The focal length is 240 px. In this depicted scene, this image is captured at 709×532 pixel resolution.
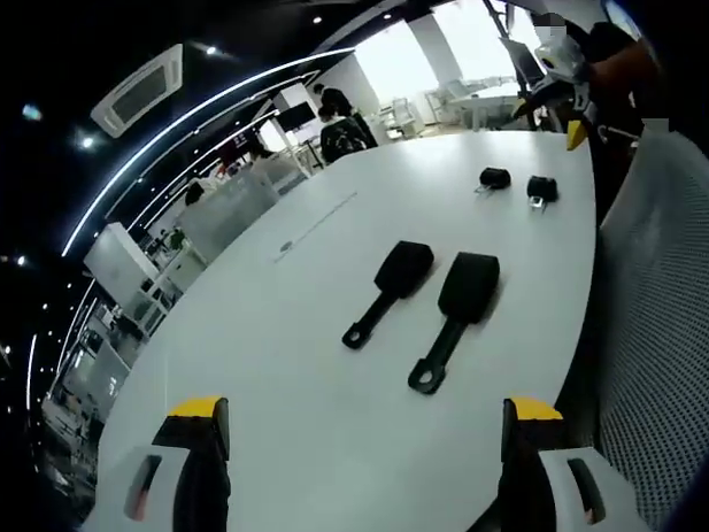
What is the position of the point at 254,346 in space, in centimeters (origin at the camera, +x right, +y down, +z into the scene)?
(-16.6, 13.0, 36.1)

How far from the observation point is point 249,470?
0.623 feet

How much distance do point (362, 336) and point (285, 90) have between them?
6.271 metres

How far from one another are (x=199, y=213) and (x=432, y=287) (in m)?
1.161

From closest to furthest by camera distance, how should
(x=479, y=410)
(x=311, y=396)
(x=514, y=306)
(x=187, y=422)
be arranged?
(x=187, y=422) → (x=479, y=410) → (x=514, y=306) → (x=311, y=396)

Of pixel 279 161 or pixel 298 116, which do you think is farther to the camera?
pixel 298 116

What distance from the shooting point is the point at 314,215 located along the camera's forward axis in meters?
0.674

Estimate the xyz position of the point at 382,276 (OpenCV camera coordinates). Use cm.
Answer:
(3.4, 1.3, 30.2)

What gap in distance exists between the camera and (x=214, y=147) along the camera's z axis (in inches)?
198.25

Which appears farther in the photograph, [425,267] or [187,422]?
[425,267]

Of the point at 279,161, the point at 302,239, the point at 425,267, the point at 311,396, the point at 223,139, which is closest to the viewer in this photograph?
the point at 311,396

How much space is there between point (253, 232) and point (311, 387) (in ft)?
2.602

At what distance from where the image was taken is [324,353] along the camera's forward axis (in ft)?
0.931

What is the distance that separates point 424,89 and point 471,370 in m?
4.967

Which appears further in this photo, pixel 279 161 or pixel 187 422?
pixel 279 161

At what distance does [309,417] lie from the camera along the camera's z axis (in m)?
0.222

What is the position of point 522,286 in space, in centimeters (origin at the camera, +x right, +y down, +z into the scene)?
(18.0, 2.0, 21.7)

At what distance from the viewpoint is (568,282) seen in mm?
186

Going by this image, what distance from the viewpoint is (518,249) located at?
0.254m

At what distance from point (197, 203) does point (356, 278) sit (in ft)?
3.505

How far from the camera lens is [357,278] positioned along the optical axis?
0.364 metres

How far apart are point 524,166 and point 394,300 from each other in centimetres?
40.9

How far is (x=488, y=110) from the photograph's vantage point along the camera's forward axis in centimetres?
152.1
